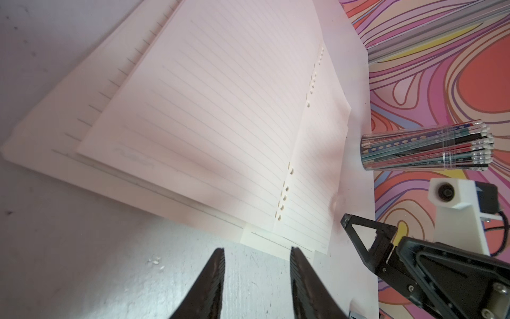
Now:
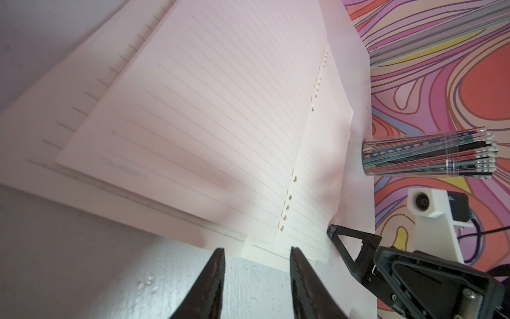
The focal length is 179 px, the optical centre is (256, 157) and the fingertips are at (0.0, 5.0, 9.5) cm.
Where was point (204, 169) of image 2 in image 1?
[205, 160]
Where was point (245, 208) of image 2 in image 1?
[243, 196]
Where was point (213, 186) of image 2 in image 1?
[213, 175]
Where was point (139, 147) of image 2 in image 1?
[146, 139]
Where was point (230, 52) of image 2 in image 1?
[227, 53]
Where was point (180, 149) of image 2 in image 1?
[183, 142]
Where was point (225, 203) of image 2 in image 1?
[224, 192]
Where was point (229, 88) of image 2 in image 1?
[227, 87]
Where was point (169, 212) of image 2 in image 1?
[173, 198]
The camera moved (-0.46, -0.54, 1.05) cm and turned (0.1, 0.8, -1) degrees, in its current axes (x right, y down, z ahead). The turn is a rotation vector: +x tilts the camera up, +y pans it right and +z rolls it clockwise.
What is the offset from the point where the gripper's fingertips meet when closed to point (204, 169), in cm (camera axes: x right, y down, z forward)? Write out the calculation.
In image 1: (205, 160)
Lens distortion: small, but non-square pixels can throw off triangulation
Estimated depth ~ 11.7 cm
Right of the camera = (x - centre x) * depth / focal length = (204 - 256) * 11.7 / 179 = -3.4 cm
Down from the camera = (y - centre y) * depth / focal length = (169 - 157) * 11.7 / 179 = 0.8 cm
Offset = (right, down, depth) - fingertips = (-3.4, 0.8, 11.7) - (0.0, 5.0, 9.5) = (-3.4, -4.2, 2.2) cm
Would closing now pinch that exact spot? no
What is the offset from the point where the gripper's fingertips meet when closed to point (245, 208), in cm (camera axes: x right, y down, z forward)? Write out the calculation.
In image 1: (243, 196)
Lens distortion: small, but non-square pixels can throw off triangulation
Estimated depth ~ 14.1 cm
Right of the camera ~ -0.9 cm
Down from the camera ~ 3.8 cm
Offset = (right, down, depth) - fingertips = (-0.9, 3.8, 14.1) - (0.0, 5.0, 9.5) = (-0.9, -1.2, 4.6) cm
Would closing now pinch that exact spot? no
